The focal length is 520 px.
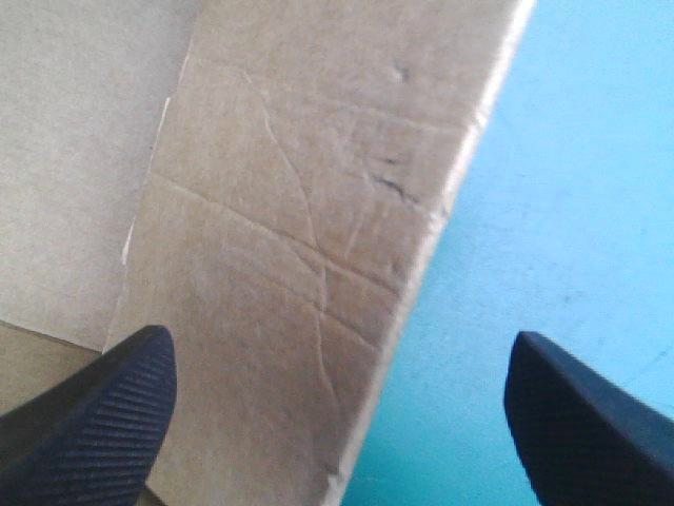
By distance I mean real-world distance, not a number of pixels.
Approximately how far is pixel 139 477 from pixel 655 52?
216mm

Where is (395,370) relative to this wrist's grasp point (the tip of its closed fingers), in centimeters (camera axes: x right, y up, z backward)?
(2.5, -3.0, -10.6)

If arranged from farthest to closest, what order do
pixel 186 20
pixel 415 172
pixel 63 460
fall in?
pixel 186 20 > pixel 415 172 > pixel 63 460

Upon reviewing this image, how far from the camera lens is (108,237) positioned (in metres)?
0.222

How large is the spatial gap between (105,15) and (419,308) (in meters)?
0.172

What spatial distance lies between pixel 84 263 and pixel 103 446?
0.153 metres

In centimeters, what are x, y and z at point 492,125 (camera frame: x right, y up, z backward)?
(6.2, 4.0, -20.6)

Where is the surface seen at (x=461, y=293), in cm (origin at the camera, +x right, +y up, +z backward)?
(5.3, -2.8, -22.0)

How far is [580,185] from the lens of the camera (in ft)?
0.683

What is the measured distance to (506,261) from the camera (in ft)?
0.710

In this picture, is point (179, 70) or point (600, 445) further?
point (179, 70)

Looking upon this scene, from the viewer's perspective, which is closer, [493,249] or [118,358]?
[118,358]

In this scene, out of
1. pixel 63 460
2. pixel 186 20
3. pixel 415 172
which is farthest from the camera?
pixel 186 20

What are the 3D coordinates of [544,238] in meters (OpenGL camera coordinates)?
(0.085, -0.004, -0.214)

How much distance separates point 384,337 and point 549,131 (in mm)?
133

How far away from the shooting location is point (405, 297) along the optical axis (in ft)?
0.361

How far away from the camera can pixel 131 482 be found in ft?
0.331

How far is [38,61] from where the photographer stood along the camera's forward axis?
0.686 feet

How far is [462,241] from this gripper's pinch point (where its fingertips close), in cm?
11.0

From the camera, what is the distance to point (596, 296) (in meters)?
0.217

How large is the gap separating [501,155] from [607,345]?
3.64 inches

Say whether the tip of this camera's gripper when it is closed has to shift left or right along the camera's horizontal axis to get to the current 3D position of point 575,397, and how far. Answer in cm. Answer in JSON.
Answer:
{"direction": "right", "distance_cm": 4.1}

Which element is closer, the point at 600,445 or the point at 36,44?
the point at 600,445

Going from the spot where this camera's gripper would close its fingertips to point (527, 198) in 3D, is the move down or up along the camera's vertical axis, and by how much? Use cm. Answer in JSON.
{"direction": "up", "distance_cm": 4.4}

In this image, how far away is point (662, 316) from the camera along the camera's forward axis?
0.217 meters

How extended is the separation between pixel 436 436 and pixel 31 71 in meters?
0.229

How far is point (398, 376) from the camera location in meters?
0.229
